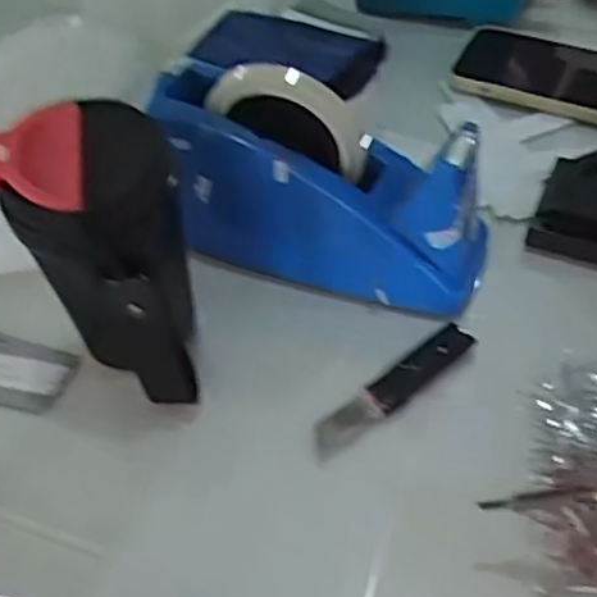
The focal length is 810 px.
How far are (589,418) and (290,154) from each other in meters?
0.216

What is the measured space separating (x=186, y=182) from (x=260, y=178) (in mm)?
48

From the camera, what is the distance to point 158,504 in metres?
0.418

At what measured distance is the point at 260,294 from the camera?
51.1cm

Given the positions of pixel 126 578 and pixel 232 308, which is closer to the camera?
pixel 126 578

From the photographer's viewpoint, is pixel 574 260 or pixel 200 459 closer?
pixel 200 459

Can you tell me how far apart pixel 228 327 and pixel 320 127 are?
0.434ft

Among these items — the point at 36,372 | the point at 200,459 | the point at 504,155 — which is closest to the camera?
the point at 200,459

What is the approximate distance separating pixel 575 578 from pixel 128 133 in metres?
0.303

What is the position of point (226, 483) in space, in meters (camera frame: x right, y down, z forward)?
(-0.038, 0.096, 0.425)

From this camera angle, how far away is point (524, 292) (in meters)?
0.486

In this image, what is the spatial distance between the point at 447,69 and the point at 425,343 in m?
0.272

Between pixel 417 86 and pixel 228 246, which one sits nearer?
pixel 228 246

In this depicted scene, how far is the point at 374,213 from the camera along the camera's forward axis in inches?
18.21

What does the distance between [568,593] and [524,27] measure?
482mm

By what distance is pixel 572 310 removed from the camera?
0.478 metres

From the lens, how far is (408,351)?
0.462 m

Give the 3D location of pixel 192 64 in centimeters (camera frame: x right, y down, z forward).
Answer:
(-6.5, -14.5, 50.1)

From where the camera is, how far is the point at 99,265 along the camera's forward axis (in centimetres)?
38.8

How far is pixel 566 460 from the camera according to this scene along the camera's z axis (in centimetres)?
40.8

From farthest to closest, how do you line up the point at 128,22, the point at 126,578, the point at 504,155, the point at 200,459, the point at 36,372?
the point at 128,22 → the point at 504,155 → the point at 36,372 → the point at 200,459 → the point at 126,578

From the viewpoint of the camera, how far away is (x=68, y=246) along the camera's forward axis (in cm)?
38.2

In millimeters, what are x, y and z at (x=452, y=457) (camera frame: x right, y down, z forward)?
(79, 82, 422)
